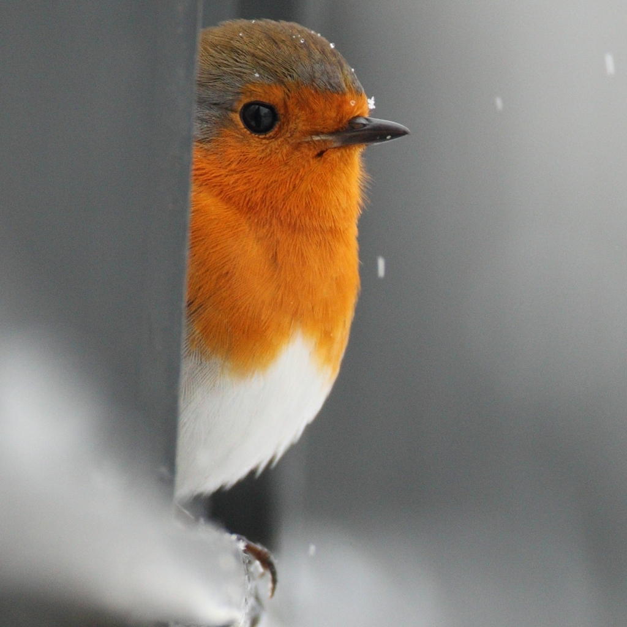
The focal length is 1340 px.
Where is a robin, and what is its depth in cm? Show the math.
Pixel: (269, 242)
Opposite edges: (232, 482), (296, 24)
Size in the image = sqrt((296 - 232)^2 + (482 - 24)^2) = 462 px
Physical size ≈ 9.3 cm
Depth = focal length * physical size / size in the image = 1340 * 9.3 / 462 = 27.0 cm
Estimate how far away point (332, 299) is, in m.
0.275
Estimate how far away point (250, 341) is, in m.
0.258
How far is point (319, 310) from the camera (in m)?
0.271
